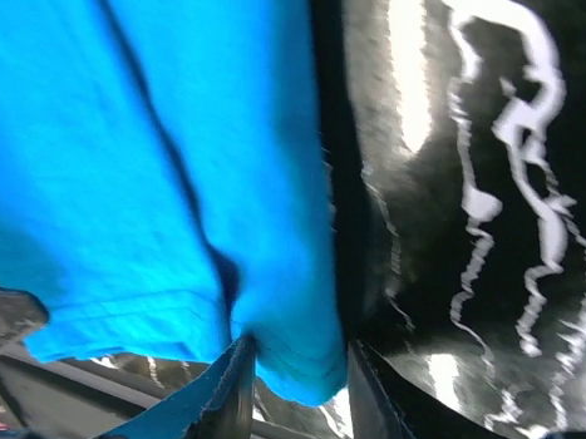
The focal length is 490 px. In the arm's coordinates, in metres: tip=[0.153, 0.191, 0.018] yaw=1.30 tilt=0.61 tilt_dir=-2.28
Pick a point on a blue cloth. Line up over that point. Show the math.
Blue cloth: at (123, 127)
Where the gripper would land: (300, 350)
Error right in the image ≈ -0.056 m
Error up in the image ≈ 0.060 m
Image right, in the arm's axes = (cos(yaw), sin(yaw)) = (cos(1.30), sin(1.30)) = (0.267, 0.964)
Image up, in the arm's axes = (-sin(yaw), cos(yaw)) = (-0.964, 0.267)
Move = error right × image right + error up × image up = -0.056 × (0.267, 0.964) + 0.060 × (-0.964, 0.267) = (-0.073, -0.038) m
New position = tip + move = (0.153, 0.191) + (-0.073, -0.038) = (0.080, 0.153) m
Distance to move = √((-0.073)² + (-0.038)²) = 0.082 m
Lined up to begin with (within 0.02 m)? 0.082 ≥ 0.02, so no
